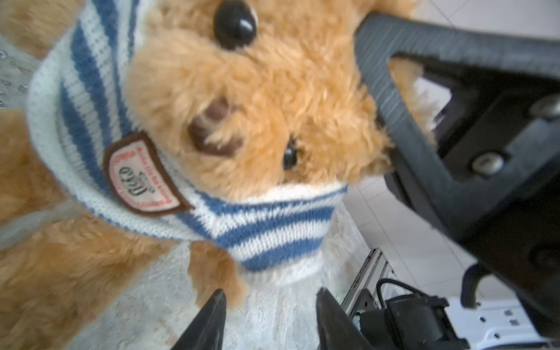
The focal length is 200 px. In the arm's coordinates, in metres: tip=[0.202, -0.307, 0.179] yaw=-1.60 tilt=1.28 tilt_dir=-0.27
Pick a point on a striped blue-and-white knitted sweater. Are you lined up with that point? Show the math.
Striped blue-and-white knitted sweater: at (271, 230)
Going straight down, the gripper lands at: (268, 299)
Error right in the image ~ -0.018 m
Error up in the image ~ 0.018 m
Image right, in the arm's axes = (cos(yaw), sin(yaw)) = (cos(-1.60), sin(-1.60)) = (-0.029, -1.000)
Image up, in the arm's axes = (-sin(yaw), cos(yaw)) = (1.000, -0.029)
Move = error right * image right + error up * image up = -0.018 * (-0.029, -1.000) + 0.018 * (1.000, -0.029) = (0.019, 0.017) m
Target = tip + move = (0.202, -0.307) + (0.019, 0.017) = (0.221, -0.290) m
Length of the move = sqrt(0.019**2 + 0.017**2) = 0.025 m
Lined up (within 0.02 m)? 0.025 >= 0.02, so no
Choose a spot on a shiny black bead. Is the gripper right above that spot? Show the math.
Shiny black bead: at (234, 19)
Going straight down, the gripper lands at: (268, 299)
Error right in the image ~ -0.064 m
Error up in the image ~ 0.049 m
Image right, in the arm's axes = (cos(yaw), sin(yaw)) = (cos(-1.60), sin(-1.60)) = (-0.029, -1.000)
Image up, in the arm's axes = (-sin(yaw), cos(yaw)) = (1.000, -0.029)
Move = error right * image right + error up * image up = -0.064 * (-0.029, -1.000) + 0.049 * (1.000, -0.029) = (0.051, 0.063) m
Target = tip + move = (0.202, -0.307) + (0.051, 0.063) = (0.253, -0.244) m
Length of the move = sqrt(0.051**2 + 0.063**2) = 0.081 m
Lined up (within 0.02 m)? 0.081 >= 0.02, so no
